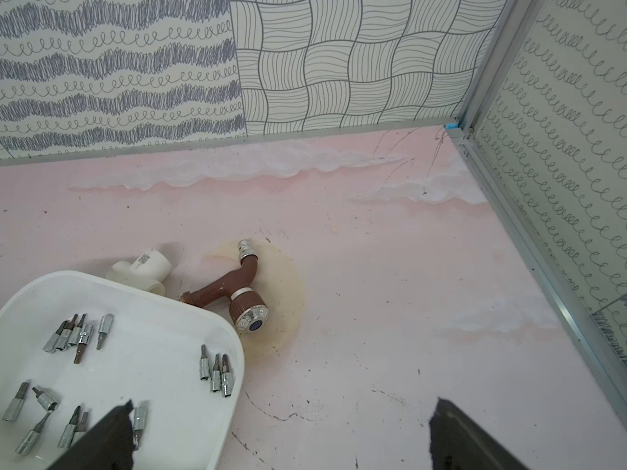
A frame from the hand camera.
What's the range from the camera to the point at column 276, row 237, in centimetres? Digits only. 41.5
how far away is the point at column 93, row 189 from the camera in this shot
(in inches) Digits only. 17.5
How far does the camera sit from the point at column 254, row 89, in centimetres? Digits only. 49.3
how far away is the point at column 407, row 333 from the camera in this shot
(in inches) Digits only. 13.9
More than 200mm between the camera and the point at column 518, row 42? yes
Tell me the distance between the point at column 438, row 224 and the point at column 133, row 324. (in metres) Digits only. 0.394
